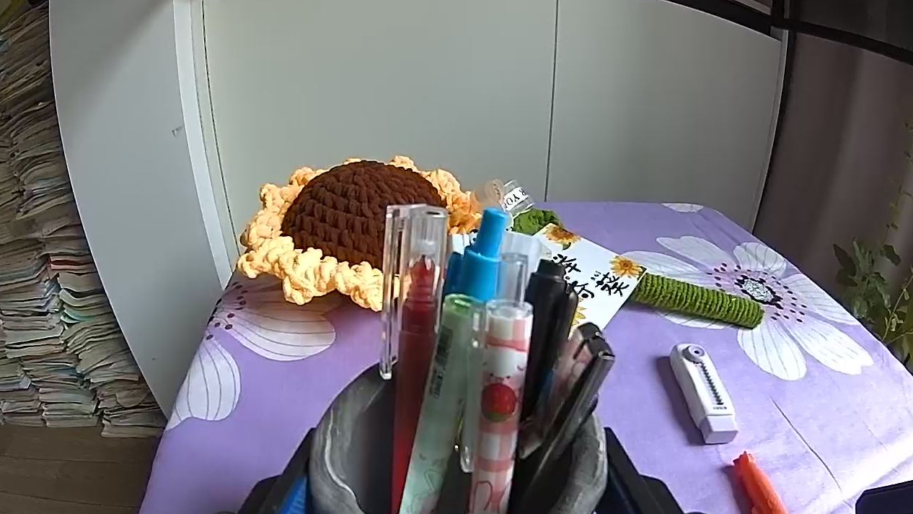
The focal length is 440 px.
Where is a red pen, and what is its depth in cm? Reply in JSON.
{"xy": [413, 230], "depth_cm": 10.1}
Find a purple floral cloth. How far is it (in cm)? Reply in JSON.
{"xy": [830, 413], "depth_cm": 22.9}
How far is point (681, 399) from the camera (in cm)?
25.0
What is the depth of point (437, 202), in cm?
34.6
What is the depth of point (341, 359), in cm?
27.7
